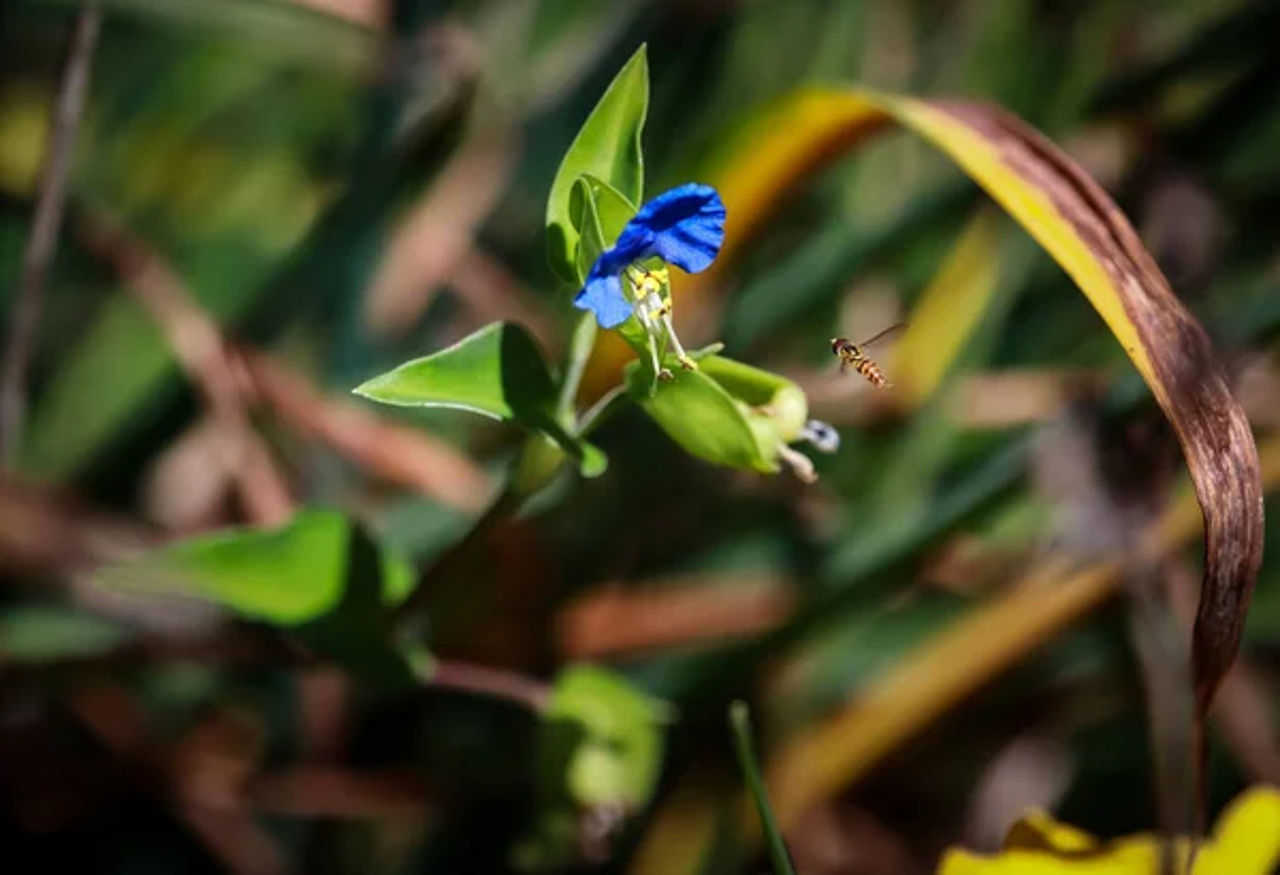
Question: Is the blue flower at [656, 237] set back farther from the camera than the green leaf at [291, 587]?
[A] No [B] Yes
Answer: A

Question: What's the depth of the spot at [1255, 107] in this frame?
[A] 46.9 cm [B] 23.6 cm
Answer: A

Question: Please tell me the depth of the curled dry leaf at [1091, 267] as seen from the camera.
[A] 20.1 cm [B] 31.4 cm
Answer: B

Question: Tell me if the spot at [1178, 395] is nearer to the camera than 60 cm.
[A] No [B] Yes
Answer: B

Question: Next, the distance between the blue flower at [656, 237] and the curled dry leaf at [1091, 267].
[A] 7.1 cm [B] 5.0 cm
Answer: A

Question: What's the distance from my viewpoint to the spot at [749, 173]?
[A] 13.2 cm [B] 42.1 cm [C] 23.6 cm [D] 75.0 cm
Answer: B

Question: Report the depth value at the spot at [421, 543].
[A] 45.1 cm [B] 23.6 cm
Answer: A

